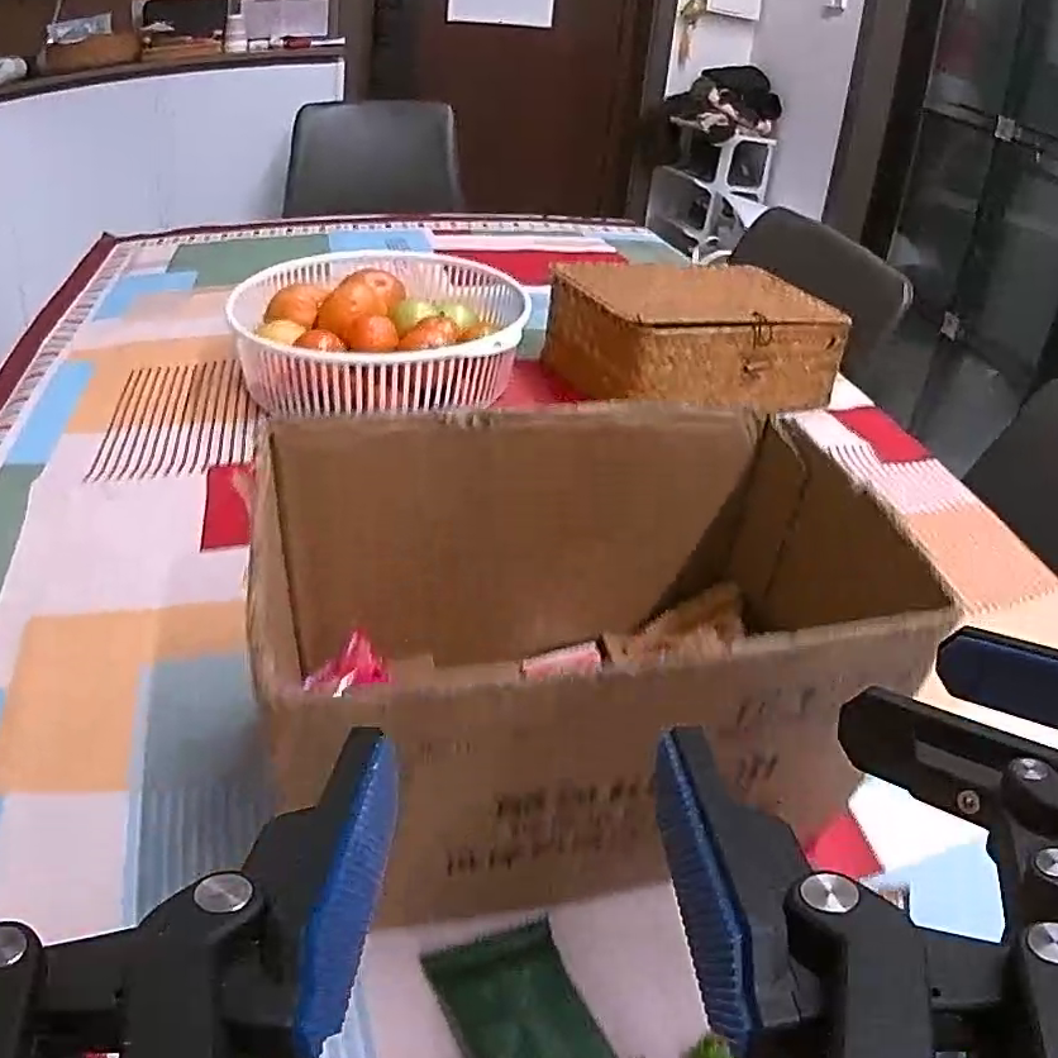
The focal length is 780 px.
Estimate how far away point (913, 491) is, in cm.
58.9
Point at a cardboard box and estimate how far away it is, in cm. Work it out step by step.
Position in the image: (487, 538)
Endpoints: (593, 405), (613, 888)
Apparent size = √((613 - 593)² + (888 - 405)²) = 483 px
Real size ≈ 19.7 cm
Depth = focal length × real size / apparent size = 780 × 19.7 / 483 = 31.8 cm
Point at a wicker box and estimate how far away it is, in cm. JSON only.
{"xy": [740, 338], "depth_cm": 60.1}
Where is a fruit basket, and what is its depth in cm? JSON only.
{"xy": [284, 377], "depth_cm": 53.4}
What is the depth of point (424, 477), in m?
0.316
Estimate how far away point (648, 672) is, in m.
0.205
